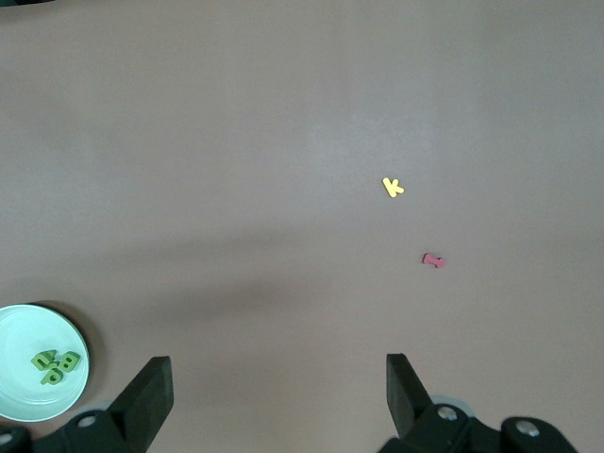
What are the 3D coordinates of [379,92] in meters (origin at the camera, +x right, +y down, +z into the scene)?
(0.118, -0.212, 0.567)

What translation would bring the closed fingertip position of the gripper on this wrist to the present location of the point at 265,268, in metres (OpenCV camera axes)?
(-0.051, 0.006, 0.433)

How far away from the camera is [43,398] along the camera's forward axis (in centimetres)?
61.3

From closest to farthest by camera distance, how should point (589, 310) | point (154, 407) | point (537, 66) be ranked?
1. point (154, 407)
2. point (537, 66)
3. point (589, 310)

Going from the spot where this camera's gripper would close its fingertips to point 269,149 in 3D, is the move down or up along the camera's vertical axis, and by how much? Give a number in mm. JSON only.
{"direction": "up", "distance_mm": 184}

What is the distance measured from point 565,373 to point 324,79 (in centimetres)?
63.3

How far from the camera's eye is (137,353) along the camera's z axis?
613mm

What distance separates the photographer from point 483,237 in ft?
1.94

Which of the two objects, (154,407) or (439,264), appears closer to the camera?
(154,407)

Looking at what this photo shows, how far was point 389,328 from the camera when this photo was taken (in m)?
0.61

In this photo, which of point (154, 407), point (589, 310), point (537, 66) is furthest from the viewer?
point (589, 310)

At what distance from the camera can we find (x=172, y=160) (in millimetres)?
579

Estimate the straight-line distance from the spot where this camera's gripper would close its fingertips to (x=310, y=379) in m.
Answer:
0.49

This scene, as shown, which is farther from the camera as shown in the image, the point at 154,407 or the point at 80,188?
the point at 80,188

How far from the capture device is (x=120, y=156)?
1.899 feet

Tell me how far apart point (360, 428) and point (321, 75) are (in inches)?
23.24

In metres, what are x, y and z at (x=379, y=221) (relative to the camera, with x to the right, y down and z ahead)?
(0.122, -0.011, 0.588)

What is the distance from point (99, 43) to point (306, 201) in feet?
1.32

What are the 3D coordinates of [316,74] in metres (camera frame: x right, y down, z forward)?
(0.020, -0.239, 0.565)

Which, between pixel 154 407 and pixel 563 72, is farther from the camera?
pixel 563 72

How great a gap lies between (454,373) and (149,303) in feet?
1.72

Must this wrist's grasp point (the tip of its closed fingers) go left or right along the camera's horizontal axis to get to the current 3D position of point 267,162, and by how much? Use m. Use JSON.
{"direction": "left", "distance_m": 0.047}

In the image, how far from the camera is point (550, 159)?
0.58m

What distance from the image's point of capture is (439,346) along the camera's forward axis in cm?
61.0

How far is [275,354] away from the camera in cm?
61.2

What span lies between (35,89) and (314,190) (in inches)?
18.38

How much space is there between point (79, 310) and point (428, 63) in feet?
2.27
